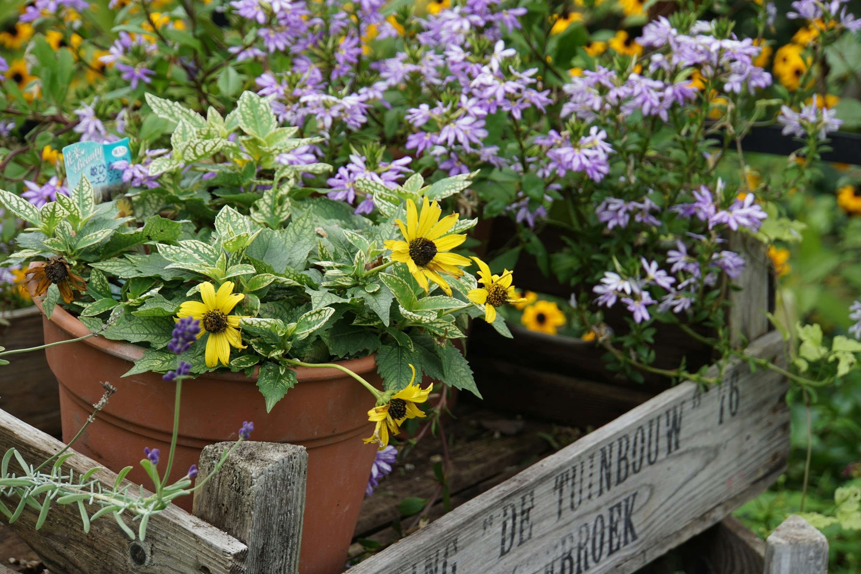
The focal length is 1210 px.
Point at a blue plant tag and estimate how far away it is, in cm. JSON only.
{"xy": [96, 166], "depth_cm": 104.4}
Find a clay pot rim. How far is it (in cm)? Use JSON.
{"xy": [137, 352], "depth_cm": 90.5}
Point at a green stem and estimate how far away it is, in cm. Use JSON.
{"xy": [174, 429], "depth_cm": 80.2}
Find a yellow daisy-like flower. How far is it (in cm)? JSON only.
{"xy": [428, 245], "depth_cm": 89.2}
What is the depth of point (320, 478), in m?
0.968
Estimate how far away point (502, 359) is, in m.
1.537
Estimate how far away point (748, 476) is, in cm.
137.1
